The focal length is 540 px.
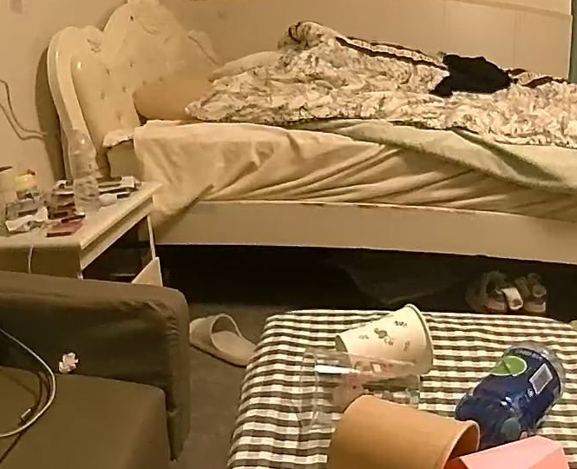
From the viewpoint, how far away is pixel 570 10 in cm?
256.5

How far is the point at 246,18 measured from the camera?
2.845 m

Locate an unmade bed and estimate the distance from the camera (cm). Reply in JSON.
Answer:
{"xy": [418, 150], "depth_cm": 147.1}

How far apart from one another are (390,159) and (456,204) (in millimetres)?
230

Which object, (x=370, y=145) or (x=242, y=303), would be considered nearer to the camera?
(x=370, y=145)

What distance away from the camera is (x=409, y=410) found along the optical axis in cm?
35.6

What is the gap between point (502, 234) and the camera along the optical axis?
1479 mm

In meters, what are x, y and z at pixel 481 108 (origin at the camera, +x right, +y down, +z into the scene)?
(0.589, -0.413, 1.566)

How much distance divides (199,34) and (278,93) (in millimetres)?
1277

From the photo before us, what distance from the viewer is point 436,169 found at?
147.3cm

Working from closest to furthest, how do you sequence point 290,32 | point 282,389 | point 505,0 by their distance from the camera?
point 282,389 < point 290,32 < point 505,0

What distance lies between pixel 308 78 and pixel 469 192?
2.150ft

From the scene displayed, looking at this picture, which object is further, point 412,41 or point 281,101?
point 412,41

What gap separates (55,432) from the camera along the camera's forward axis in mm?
733

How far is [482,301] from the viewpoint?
5.388 feet

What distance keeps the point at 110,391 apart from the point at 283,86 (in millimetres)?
1184

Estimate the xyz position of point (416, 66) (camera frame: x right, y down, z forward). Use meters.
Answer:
(0.509, -0.711, 2.095)

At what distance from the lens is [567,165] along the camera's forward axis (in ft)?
4.494
